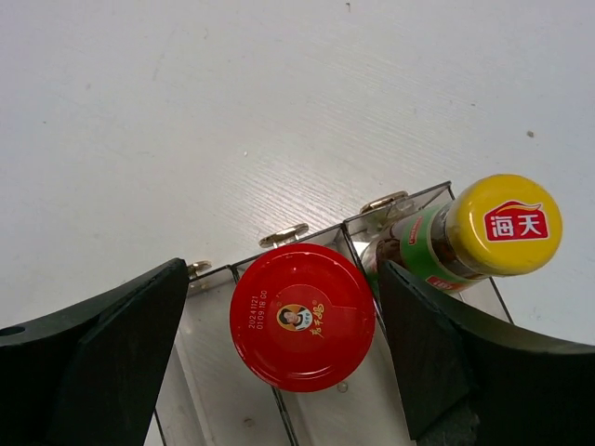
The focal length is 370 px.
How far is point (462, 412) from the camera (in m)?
0.077
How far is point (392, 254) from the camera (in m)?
0.186
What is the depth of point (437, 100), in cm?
32.7
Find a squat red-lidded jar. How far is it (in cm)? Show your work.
Position in the image: (302, 316)
Endpoints: (302, 243), (302, 391)
Size in pixels = 391 − 243 = 148 px
Physical size ≈ 6.5 cm
Distance = focal length × physical size ÷ size in pixels = 370 × 6.5 ÷ 148 = 16.2 cm
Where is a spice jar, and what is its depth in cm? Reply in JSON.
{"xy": [500, 229], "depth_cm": 11.2}
